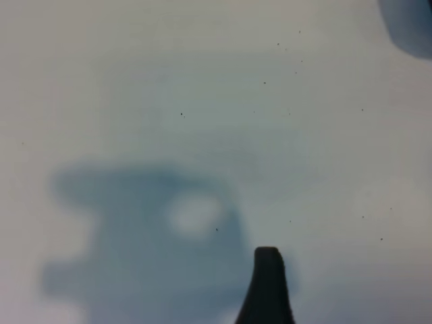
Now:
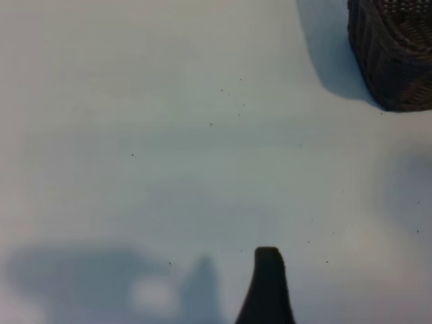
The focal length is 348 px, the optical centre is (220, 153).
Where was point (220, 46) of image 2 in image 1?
[271, 10]
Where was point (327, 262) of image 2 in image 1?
[373, 262]
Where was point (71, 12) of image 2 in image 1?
out of view
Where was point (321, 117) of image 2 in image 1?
[381, 99]
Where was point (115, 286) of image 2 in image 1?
[152, 267]
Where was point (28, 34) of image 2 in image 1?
out of view
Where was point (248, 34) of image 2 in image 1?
out of view
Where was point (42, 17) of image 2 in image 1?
out of view
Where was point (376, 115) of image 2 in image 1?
out of view
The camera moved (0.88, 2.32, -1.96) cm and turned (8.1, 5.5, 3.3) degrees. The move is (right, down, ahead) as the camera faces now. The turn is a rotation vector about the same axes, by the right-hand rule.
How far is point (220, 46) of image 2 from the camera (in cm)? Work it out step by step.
Match in image 1: (271, 10)
Lens distortion: small
Corrected for the turn = (271, 10) rotated by (-8.1, -5.5, -3.3) degrees = (229, 64)
Disparity in y = 64 - 46 = 18 px
Pixels from centre = 64 - 153 = -89 px
Depth = (focal length * move down - pixels from centre * move ahead) / disparity = (348 * 2.32 - (-89) * (-1.96)) / 18 = (807.36 - 174.44) / 18 = 632.92 / 18 = 35.2 cm
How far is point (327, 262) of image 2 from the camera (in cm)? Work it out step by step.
Match in image 1: (373, 262)
Lens distortion: small
Corrected for the turn = (373, 262) rotated by (-8.1, -5.5, -3.3) degrees = (349, 305)
Disparity in y = 305 - 262 = 43 px
Pixels from centre = 305 - 153 = 152 px
Depth = (focal length * move down - pixels from centre * move ahead) / disparity = (348 * 2.32 - 152 * (-1.96)) / 43 = (807.36 - (-297.92)) / 43 = 1105.28 / 43 = 25.7 cm
